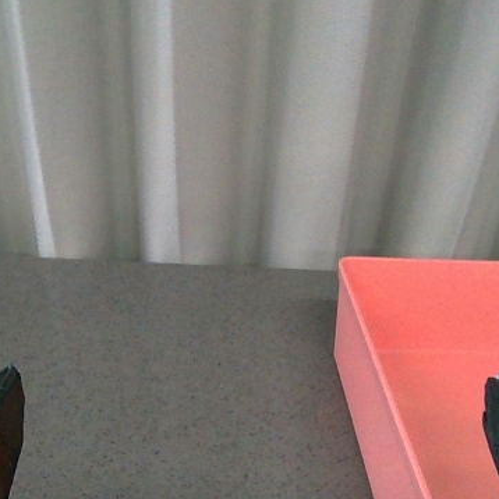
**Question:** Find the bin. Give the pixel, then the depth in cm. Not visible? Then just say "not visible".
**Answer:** (407, 449), 30.9 cm

